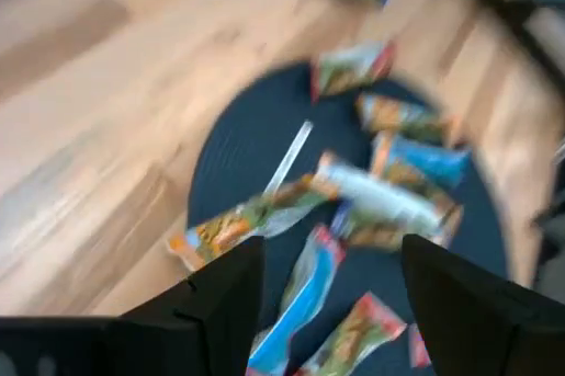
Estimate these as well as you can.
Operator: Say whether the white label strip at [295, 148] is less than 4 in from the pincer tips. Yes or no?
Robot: no
